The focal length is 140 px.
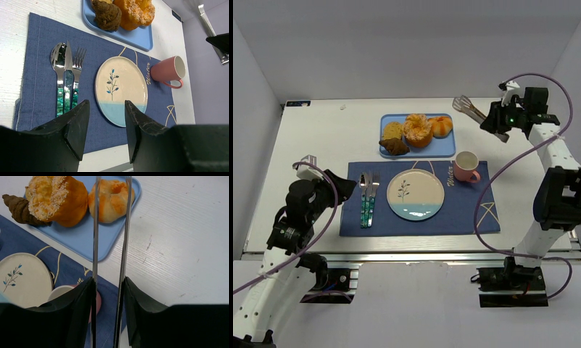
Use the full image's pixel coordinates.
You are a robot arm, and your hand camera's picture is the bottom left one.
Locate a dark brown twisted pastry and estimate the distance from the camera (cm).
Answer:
[20, 210], 32.7 cm

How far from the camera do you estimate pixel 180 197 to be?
311 mm

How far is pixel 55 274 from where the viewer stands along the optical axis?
0.358 m

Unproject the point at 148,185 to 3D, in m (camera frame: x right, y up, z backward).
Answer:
(0.082, 0.188, -0.330)

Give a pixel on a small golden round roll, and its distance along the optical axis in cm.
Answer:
(112, 197), 30.0 cm

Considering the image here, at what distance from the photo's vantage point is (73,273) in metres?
0.346

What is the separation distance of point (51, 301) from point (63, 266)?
11.23 inches

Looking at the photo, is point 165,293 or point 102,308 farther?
point 102,308

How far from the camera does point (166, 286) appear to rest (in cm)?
29.8

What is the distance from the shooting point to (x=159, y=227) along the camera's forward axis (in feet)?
1.032

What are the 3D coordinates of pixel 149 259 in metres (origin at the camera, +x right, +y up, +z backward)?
(0.077, 0.010, -0.312)

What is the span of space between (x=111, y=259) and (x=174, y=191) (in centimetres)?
21.2

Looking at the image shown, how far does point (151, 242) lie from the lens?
0.315m

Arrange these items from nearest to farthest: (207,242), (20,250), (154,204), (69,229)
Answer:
1. (207,242)
2. (154,204)
3. (69,229)
4. (20,250)

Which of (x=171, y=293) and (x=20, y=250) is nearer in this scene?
(x=171, y=293)

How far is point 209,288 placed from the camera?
27.9cm

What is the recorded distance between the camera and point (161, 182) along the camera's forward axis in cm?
32.4

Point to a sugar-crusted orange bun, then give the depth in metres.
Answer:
[57, 199], 0.266 metres

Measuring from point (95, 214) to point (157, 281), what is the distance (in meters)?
0.201

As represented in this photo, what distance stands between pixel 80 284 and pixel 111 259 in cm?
21.5
